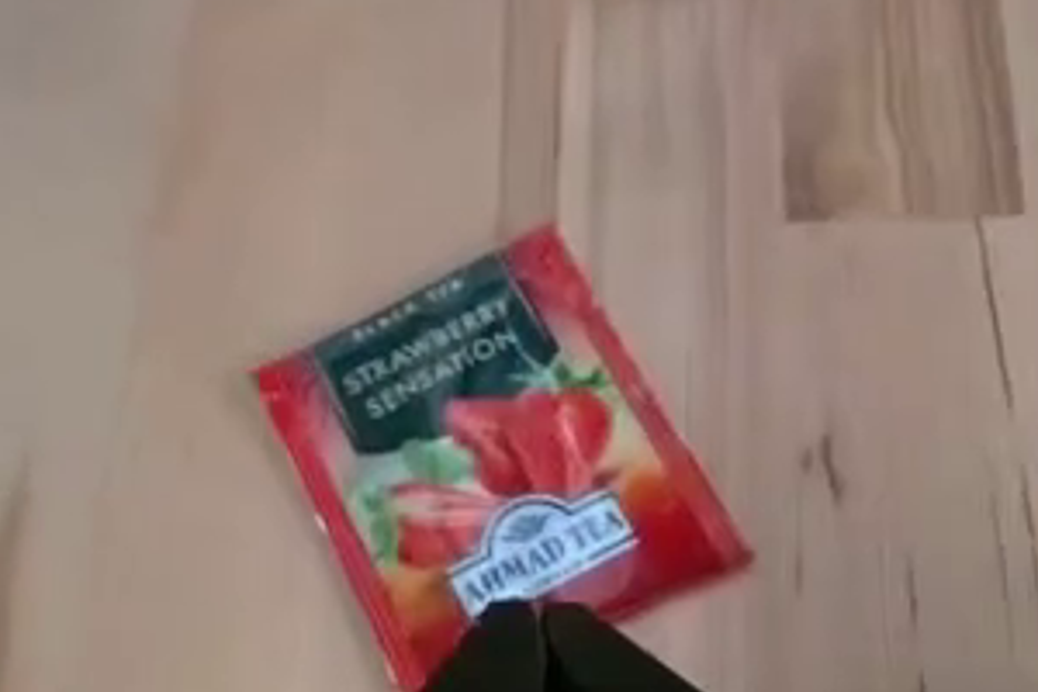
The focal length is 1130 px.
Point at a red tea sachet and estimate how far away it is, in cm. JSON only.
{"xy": [506, 486], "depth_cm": 20.6}
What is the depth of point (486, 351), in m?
0.216
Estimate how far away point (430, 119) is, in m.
0.240
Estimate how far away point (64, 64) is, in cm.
26.4
